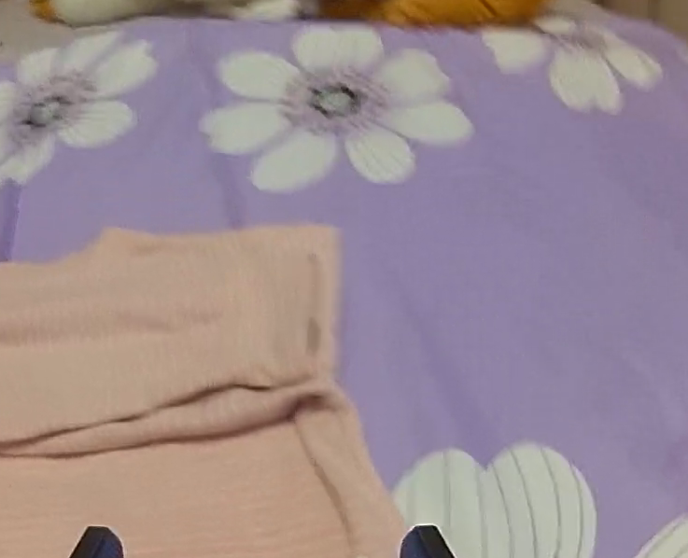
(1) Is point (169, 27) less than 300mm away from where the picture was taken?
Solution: no
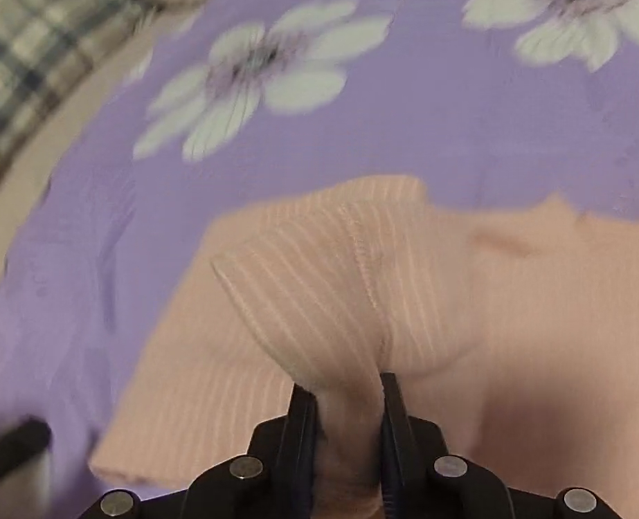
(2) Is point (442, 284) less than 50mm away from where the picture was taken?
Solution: no
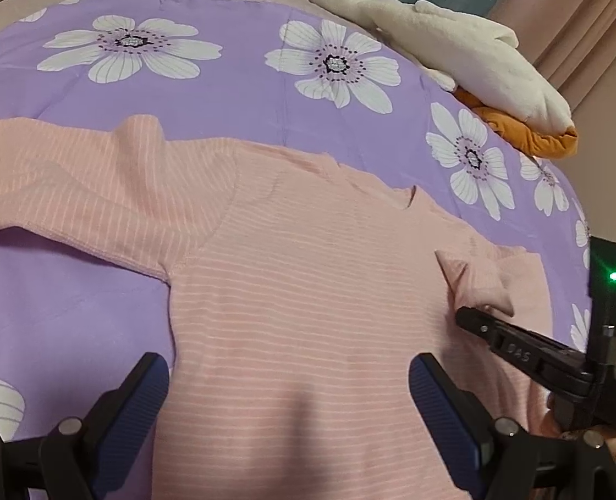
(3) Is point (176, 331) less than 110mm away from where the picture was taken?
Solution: no
